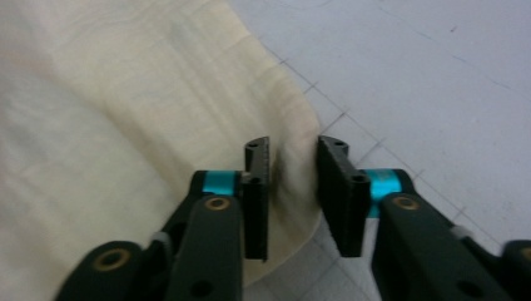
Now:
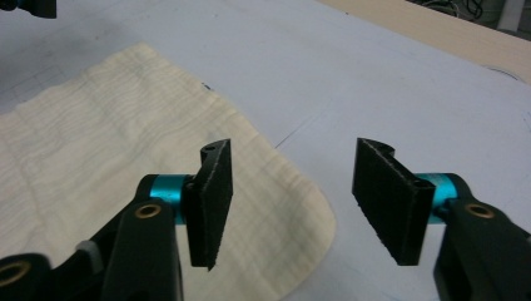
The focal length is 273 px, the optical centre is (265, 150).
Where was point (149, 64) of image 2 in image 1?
out of view
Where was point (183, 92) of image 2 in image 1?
out of view
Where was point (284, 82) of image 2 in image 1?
out of view
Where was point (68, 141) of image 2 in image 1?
out of view
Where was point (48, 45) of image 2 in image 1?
out of view
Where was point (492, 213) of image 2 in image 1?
on the gripper
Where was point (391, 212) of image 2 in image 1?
on the gripper
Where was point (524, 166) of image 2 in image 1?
out of view
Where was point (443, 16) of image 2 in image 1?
out of view
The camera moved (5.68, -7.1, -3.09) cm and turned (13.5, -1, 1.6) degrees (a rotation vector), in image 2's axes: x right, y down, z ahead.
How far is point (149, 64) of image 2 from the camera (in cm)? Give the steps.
Match in image 1: out of view, so can't triangulate
Estimated depth: about 27.9 cm
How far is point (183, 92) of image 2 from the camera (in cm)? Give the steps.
Match in image 1: out of view, so can't triangulate
Estimated depth: about 25.0 cm
